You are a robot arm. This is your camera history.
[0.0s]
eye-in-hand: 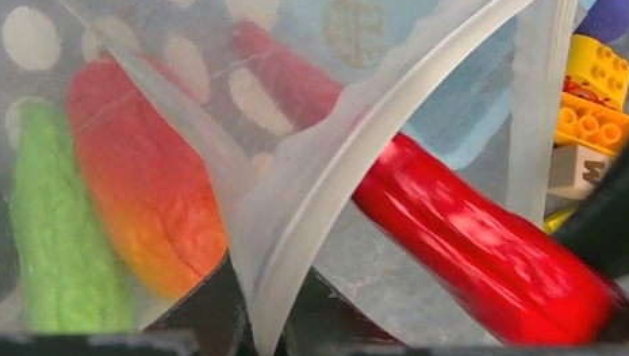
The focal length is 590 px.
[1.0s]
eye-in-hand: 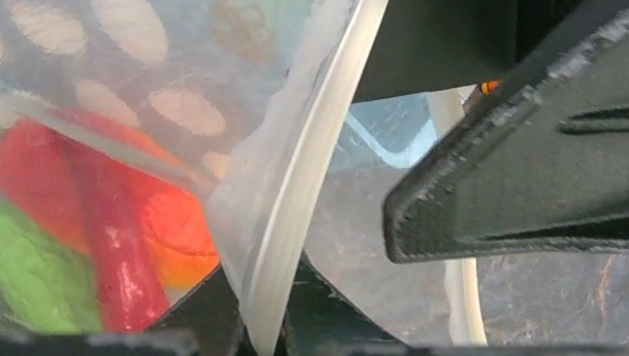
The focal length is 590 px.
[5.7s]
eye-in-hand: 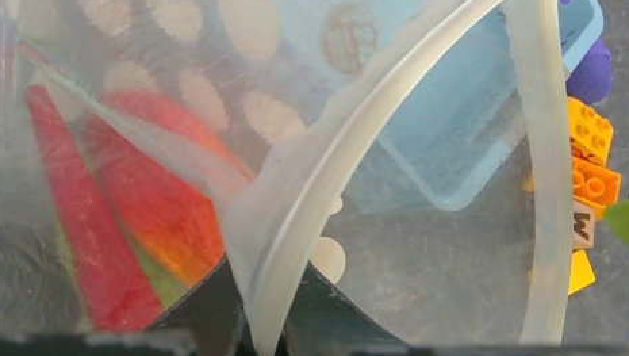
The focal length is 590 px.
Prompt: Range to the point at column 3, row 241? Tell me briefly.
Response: Estimated at 28.0 centimeters.

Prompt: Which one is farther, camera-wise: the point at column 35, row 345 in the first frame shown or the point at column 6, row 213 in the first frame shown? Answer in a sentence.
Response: The point at column 6, row 213 in the first frame shown is further away.

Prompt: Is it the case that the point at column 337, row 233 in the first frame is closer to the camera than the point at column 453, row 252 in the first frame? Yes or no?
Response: no

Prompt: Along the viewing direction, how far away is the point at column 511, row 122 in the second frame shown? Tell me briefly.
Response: Close to 9.7 centimeters.

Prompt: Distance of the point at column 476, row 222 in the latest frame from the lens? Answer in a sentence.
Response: The depth is 42.3 centimeters.

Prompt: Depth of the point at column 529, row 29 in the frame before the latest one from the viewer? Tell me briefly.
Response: Roughly 18.9 centimeters from the viewpoint.

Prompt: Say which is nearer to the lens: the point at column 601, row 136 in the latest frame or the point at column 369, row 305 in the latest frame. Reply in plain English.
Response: The point at column 369, row 305 in the latest frame, I think.

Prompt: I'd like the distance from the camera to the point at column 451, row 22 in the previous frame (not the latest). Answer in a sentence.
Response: It's 18.6 centimeters away.

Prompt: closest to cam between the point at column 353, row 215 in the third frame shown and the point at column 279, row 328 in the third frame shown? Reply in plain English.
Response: The point at column 279, row 328 in the third frame shown, by the look of it.

